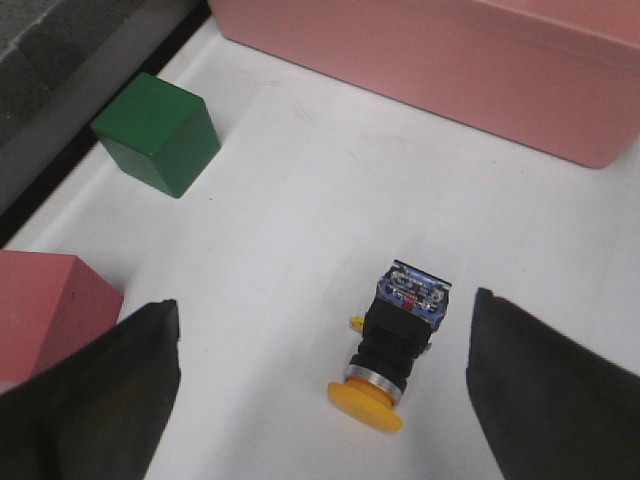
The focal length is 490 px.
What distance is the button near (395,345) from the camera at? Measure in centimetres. ~23.4 cm
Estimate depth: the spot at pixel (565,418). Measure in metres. ~0.075 m
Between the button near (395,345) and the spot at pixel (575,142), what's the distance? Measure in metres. ~0.163 m
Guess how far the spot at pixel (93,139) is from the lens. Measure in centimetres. ~31.6 cm
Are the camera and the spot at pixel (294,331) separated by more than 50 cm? no
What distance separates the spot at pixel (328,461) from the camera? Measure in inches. ~9.2 in
